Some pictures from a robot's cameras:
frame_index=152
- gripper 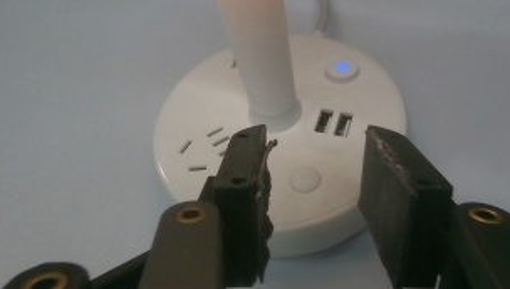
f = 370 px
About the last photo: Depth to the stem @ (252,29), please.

about 5 inches

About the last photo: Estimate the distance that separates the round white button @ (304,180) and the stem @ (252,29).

about 2 inches

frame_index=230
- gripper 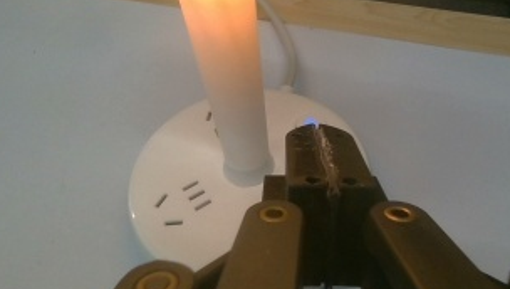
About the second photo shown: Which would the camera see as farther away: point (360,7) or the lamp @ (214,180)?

point (360,7)

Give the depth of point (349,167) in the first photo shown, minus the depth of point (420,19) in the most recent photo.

-7 inches

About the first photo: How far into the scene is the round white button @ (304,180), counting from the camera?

about 6 inches

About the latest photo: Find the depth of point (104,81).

about 11 inches

